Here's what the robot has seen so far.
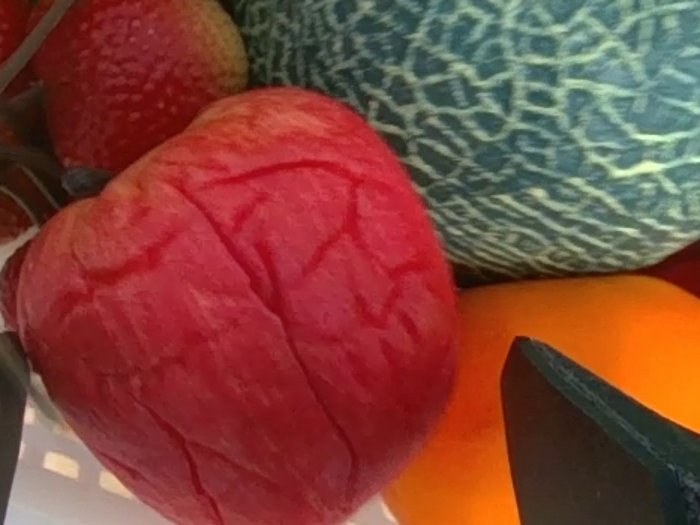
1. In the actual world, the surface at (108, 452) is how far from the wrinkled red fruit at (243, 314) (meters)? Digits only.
0.028
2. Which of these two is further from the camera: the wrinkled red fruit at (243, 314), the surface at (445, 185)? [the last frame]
surface at (445, 185)
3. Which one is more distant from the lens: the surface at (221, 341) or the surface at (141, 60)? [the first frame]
surface at (141, 60)
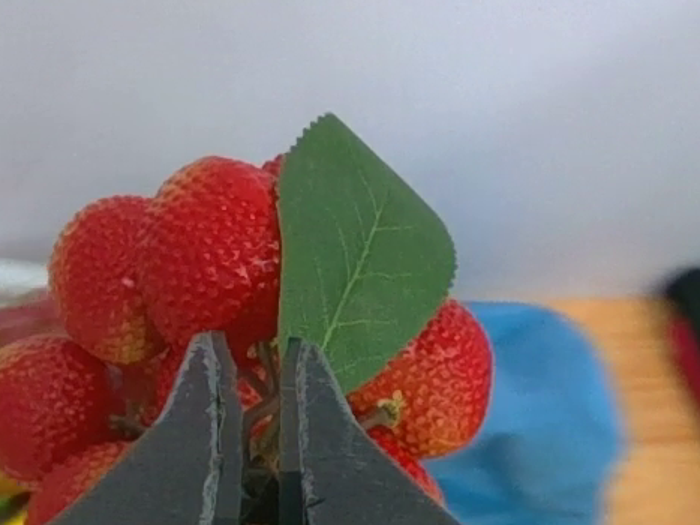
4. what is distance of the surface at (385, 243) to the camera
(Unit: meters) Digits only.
0.160
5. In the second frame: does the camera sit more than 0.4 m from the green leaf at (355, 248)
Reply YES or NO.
NO
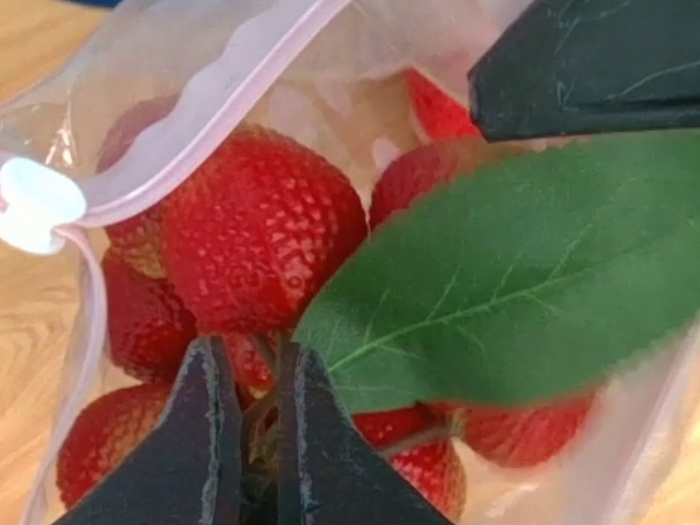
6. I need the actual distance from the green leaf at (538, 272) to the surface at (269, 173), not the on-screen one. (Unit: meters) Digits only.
0.048
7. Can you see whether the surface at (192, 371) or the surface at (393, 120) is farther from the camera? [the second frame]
surface at (393, 120)
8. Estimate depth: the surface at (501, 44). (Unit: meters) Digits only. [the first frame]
0.152
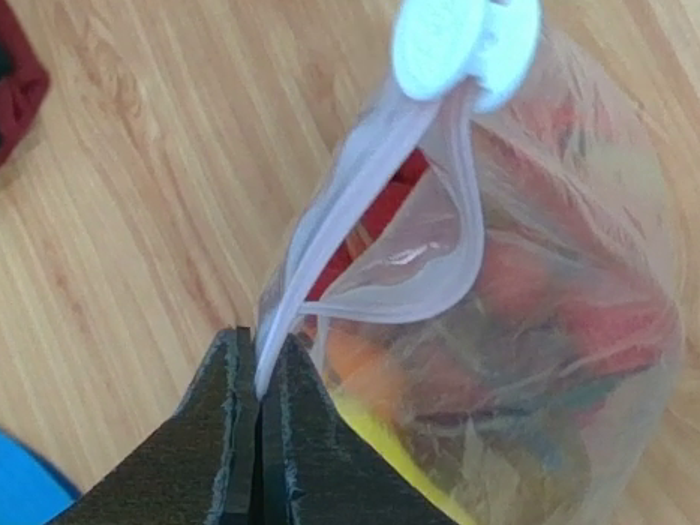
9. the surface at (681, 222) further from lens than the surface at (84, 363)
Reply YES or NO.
NO
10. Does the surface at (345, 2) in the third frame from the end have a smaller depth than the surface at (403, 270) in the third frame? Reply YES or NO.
NO
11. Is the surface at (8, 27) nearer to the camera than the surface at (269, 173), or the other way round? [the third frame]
surface at (269, 173)
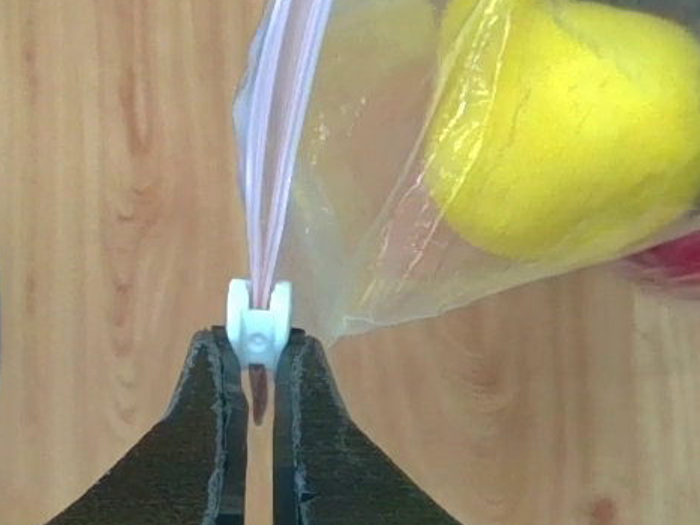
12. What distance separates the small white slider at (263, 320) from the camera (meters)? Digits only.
0.138
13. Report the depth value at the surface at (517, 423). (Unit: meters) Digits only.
0.471
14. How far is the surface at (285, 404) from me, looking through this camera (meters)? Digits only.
0.115
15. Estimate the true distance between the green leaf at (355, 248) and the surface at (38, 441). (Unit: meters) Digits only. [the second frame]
0.067
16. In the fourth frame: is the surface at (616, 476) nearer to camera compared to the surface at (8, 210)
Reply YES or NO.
YES
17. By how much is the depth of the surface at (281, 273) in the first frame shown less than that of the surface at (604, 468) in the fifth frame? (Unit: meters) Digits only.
0.334
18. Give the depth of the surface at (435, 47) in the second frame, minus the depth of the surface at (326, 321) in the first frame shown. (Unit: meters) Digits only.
0.372
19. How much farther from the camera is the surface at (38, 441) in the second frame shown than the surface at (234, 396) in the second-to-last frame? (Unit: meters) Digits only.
0.054
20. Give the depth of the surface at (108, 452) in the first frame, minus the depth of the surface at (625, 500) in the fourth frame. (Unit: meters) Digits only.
-0.281
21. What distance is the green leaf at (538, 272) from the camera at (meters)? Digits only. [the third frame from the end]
0.166
